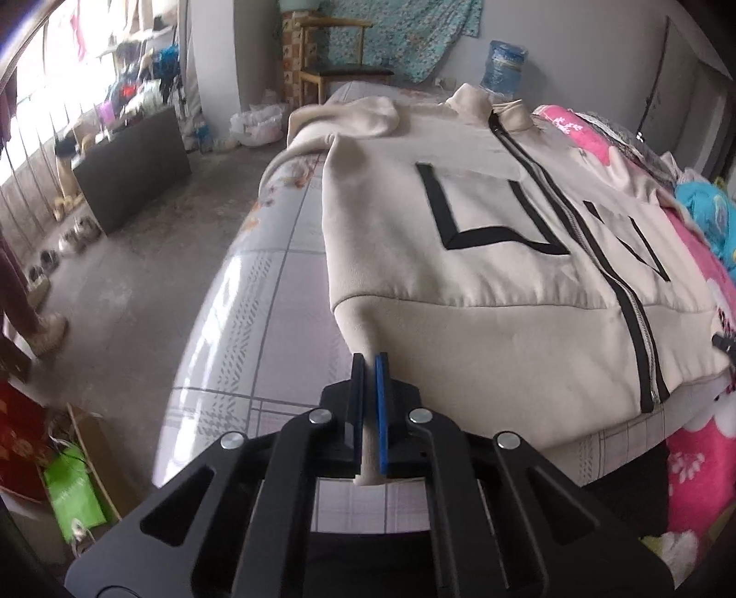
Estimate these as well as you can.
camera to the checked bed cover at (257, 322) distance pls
14.8 cm
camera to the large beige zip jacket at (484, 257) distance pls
17.9 cm
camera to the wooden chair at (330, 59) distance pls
144.4 cm
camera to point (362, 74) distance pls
110.9 cm
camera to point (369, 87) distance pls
48.6 cm
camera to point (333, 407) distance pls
8.6 cm
